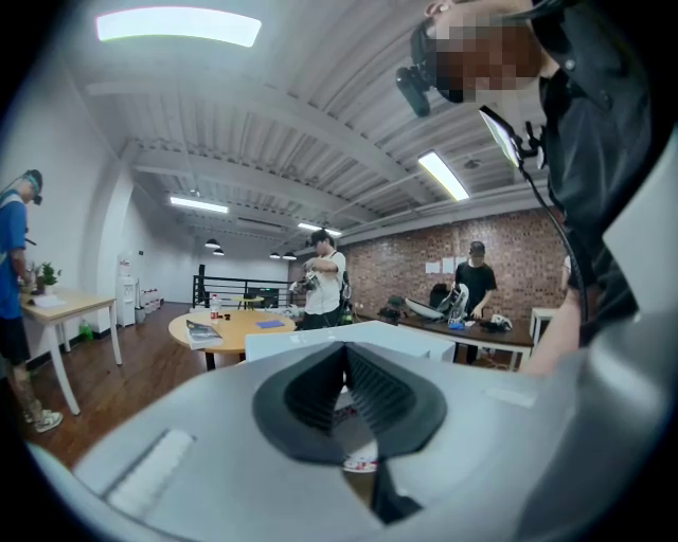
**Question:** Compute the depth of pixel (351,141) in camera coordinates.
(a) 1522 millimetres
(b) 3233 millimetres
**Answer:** (a)

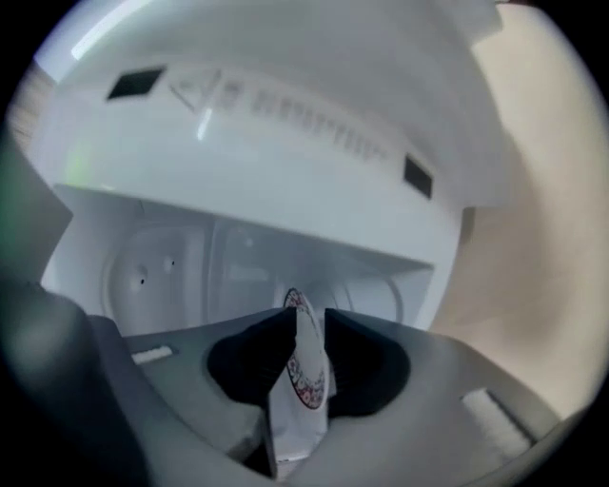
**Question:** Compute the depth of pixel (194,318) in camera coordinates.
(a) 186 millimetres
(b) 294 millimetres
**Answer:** (a)

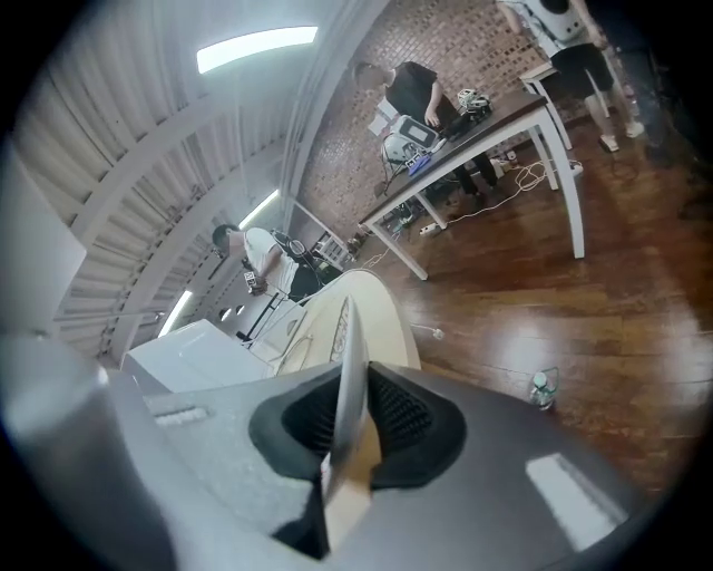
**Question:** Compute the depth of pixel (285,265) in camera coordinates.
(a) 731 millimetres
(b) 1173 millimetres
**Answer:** (b)

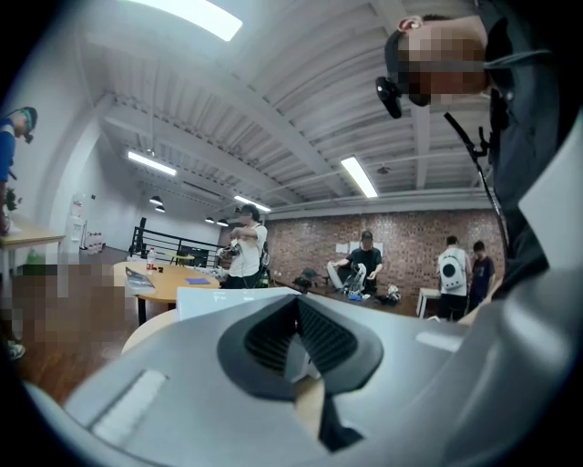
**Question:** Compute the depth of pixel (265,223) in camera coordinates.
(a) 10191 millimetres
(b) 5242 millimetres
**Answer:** (b)

